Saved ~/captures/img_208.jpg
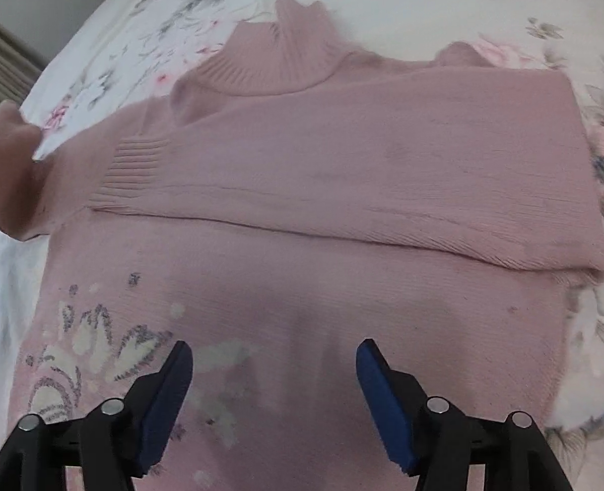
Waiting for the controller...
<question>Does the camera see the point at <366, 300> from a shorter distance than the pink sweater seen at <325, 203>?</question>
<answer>Yes</answer>
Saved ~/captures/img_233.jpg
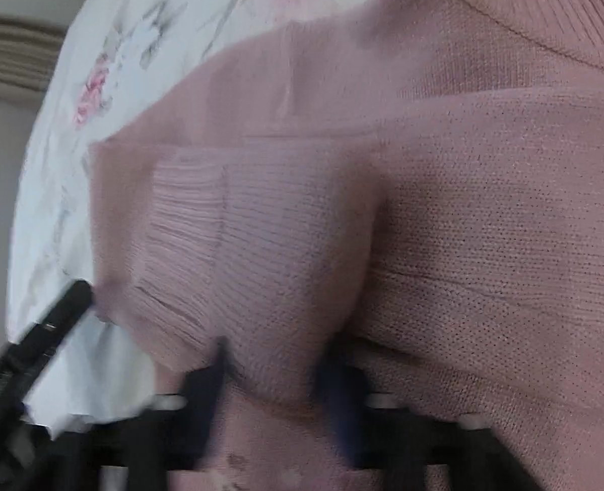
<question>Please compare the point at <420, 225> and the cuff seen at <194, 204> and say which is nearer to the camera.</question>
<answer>Going with the point at <420, 225>.</answer>
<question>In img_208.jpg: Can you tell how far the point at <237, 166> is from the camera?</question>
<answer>Maybe 22.1 centimetres.</answer>
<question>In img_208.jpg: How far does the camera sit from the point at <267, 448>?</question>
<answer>I'd say 13.4 centimetres.</answer>
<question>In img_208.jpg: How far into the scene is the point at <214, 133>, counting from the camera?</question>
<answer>It's about 24.5 centimetres away.</answer>
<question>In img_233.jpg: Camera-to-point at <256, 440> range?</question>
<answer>It's about 12.1 centimetres away.</answer>
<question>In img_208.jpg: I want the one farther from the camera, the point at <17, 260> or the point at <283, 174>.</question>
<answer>the point at <17, 260></answer>
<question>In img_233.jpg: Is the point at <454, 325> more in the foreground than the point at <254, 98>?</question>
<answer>Yes</answer>
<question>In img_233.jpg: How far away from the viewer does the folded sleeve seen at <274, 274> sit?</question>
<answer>I'd estimate 9.5 centimetres.</answer>
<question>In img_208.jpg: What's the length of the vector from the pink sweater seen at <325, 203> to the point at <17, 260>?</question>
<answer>Straight line: 39.6 centimetres.</answer>
